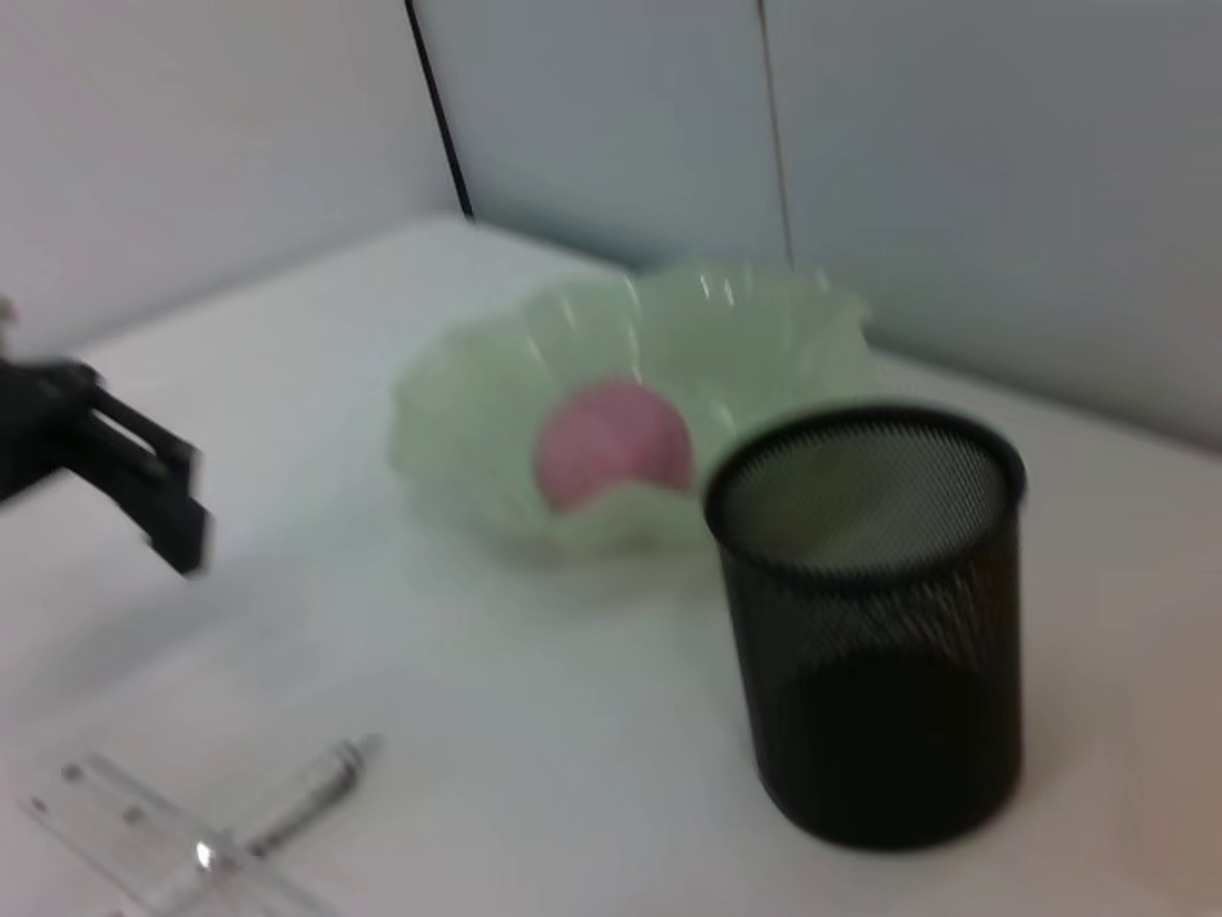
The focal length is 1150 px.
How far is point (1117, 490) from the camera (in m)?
0.446
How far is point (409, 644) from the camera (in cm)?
44.5
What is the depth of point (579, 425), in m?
0.461
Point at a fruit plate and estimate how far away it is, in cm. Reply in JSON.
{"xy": [749, 348], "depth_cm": 55.8}
